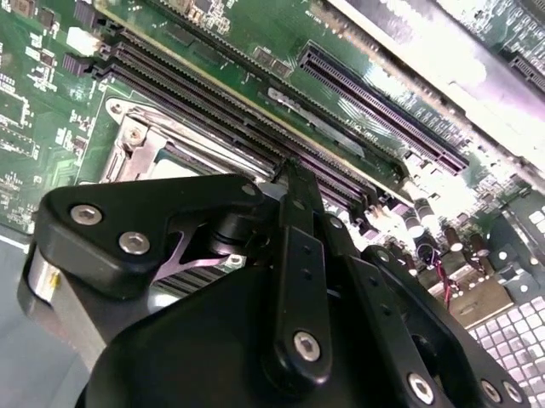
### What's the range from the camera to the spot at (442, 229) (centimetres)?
18.9 cm.

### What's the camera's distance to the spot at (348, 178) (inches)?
6.6 in.

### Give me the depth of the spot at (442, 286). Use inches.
7.7 in.

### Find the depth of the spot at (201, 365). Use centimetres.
5.9 cm.

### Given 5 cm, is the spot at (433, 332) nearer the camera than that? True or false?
False.

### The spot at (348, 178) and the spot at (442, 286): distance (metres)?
0.090 m.

